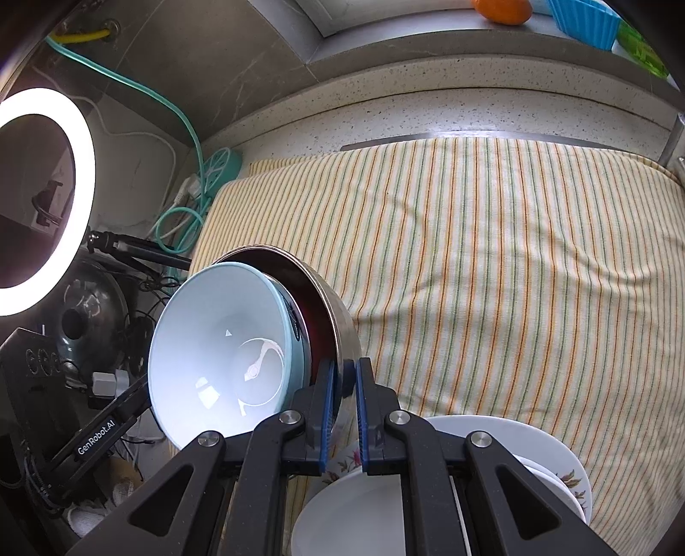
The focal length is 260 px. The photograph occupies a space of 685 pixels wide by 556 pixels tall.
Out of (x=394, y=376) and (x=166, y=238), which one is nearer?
(x=394, y=376)

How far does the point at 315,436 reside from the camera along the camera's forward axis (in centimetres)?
7.2

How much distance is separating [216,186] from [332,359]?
1.289ft

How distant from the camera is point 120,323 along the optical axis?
1.507 ft

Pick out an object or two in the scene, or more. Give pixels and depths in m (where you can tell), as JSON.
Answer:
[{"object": "ring light", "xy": [43, 200]}, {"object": "pale blue bowl", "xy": [223, 350], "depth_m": 0.153}, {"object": "steel bowl", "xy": [338, 316], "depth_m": 0.124}, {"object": "cloth", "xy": [492, 278], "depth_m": 0.152}, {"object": "white bowl", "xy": [355, 513], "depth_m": 0.118}]

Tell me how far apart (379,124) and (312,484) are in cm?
37.5

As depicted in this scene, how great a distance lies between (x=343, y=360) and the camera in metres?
0.117

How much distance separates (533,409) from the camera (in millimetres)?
123

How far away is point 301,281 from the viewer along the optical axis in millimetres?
137

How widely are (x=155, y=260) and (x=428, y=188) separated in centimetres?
36.2

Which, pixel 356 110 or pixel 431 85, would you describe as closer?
pixel 431 85

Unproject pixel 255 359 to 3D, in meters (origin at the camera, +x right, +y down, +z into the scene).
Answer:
(-0.052, 0.037, 0.149)

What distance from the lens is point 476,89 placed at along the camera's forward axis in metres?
0.226

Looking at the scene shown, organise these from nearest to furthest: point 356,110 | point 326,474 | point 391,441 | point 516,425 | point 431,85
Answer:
1. point 391,441
2. point 516,425
3. point 326,474
4. point 431,85
5. point 356,110

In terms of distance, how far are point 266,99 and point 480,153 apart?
348 mm

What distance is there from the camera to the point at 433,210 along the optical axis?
0.184 meters

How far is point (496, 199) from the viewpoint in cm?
16.2

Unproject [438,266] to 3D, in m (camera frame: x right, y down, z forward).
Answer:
(0.064, -0.021, 0.171)
